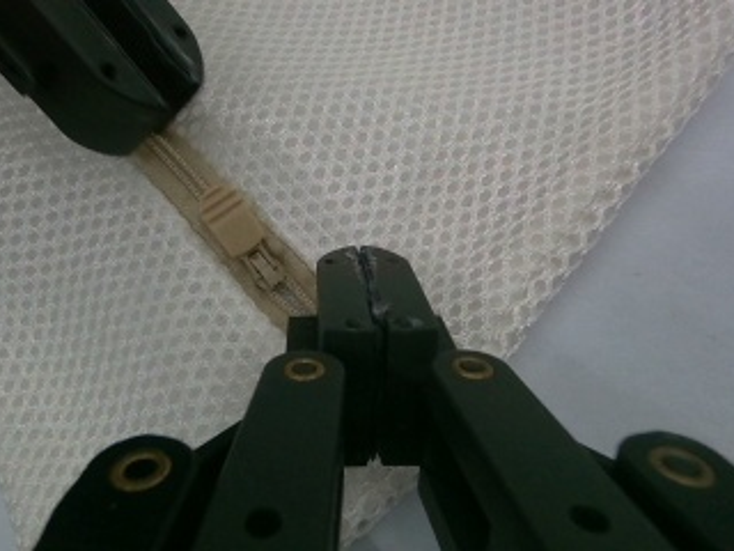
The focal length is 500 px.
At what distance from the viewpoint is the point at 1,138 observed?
0.131 m

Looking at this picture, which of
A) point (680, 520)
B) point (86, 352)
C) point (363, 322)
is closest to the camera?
point (680, 520)

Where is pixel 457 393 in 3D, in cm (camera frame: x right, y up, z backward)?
(1.2, -1.6, -6.6)

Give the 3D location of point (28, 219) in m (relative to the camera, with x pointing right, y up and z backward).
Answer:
(-0.086, 0.014, -0.119)

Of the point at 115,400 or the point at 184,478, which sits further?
the point at 115,400

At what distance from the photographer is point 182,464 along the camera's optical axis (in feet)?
0.183

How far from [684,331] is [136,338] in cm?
11.4

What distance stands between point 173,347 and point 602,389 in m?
0.087

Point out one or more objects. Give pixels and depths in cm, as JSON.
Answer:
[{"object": "beige zipper slider", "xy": [230, 219], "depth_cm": 10.5}]

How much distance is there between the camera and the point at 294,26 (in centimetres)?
14.9

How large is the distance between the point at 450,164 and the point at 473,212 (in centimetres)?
1.3

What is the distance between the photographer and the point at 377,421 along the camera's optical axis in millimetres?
77

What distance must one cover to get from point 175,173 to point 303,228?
1.52 inches

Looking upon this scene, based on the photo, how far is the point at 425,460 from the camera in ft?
0.252

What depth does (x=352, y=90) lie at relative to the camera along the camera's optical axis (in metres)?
0.128

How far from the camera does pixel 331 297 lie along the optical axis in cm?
8.3

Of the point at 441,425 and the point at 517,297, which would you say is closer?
the point at 441,425

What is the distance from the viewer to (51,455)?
0.095 m
